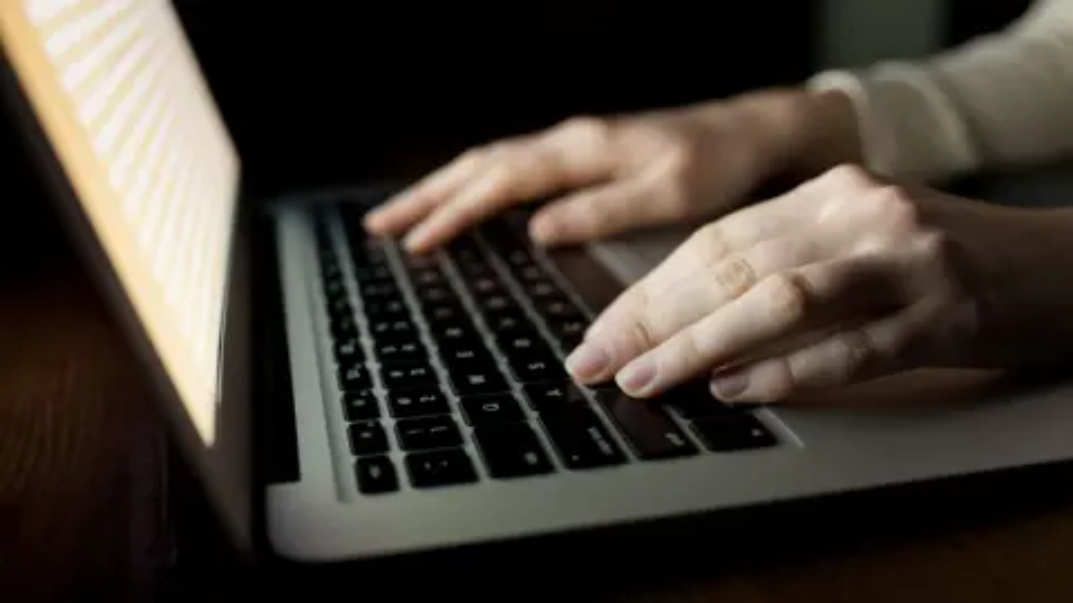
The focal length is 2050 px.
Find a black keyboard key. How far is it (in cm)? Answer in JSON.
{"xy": [644, 427], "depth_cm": 47.0}
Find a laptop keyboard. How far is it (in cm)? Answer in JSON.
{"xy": [486, 367], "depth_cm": 52.0}
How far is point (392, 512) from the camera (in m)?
0.43
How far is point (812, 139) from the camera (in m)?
0.69
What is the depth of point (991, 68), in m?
0.73
